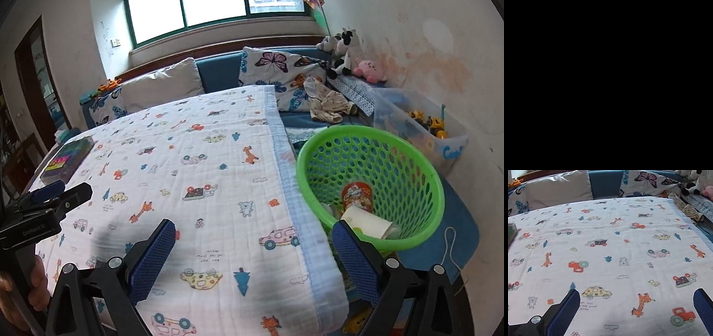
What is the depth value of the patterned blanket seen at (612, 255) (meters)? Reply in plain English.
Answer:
The photo places the patterned blanket seen at (612, 255) at a depth of 0.315 m.
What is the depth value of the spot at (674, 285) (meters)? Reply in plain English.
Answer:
The photo places the spot at (674, 285) at a depth of 0.240 m.
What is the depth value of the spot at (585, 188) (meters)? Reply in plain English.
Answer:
The photo places the spot at (585, 188) at a depth of 1.119 m.
